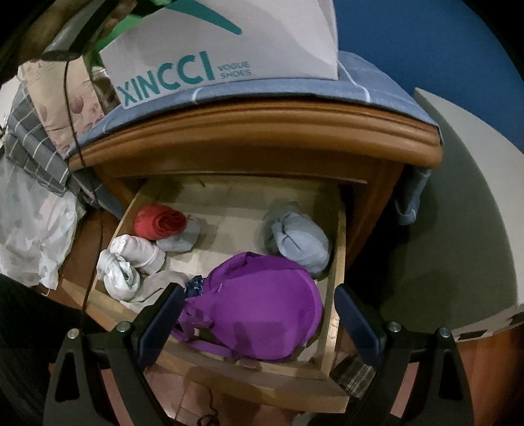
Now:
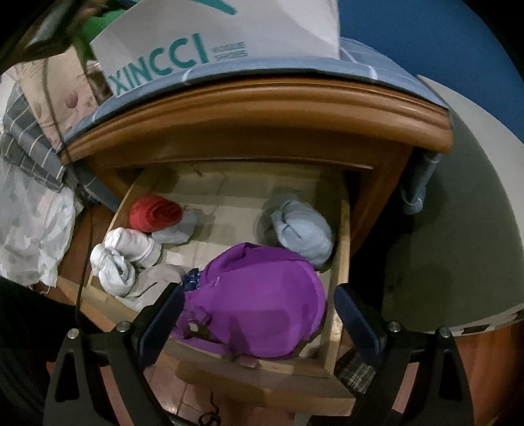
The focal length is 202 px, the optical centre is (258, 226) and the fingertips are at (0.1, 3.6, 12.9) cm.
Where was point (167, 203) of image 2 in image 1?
[172, 213]
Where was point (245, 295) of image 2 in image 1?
[246, 301]
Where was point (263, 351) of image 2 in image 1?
[263, 354]
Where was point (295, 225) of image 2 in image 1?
[294, 236]
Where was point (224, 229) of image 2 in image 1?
[226, 239]
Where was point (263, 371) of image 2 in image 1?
[263, 372]
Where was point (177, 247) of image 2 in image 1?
[180, 255]
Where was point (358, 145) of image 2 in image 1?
[353, 162]
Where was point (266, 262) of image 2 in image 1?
[266, 270]
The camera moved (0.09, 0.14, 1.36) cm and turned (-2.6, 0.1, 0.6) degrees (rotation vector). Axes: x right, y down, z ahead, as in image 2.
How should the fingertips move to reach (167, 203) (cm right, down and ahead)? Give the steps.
Same point in image 1: (172, 213)
Lens distortion: small
Corrected for the turn = (172, 213) rotated by (2.6, -0.1, -0.6) degrees = (171, 205)
Shift in x = 171 - 167 = 4 px, too small to triangulate
Depth by eye ≈ 26.8 cm
Right of the camera ≈ -13.1 cm
Down from the camera ≈ -3.3 cm
Offset = (right, down, depth) - fingertips = (-13.1, -3.3, 26.8) - (0.1, 3.6, 12.9) = (-13.2, -6.9, 13.9) cm
Would closing now pinch that exact spot? no
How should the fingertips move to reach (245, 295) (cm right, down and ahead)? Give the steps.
Same point in image 1: (246, 301)
Lens distortion: small
Corrected for the turn = (246, 301) rotated by (2.6, -0.1, -0.6) degrees = (247, 291)
Shift in y = 291 - 295 = -4 px, too small to triangulate
Depth by eye ≈ 18.9 cm
Right of the camera ≈ -1.3 cm
Down from the camera ≈ 6.8 cm
Offset = (right, down, depth) - fingertips = (-1.3, 6.8, 18.9) - (0.1, 3.6, 12.9) = (-1.4, 3.2, 6.0) cm
Would closing now pinch that exact spot? no
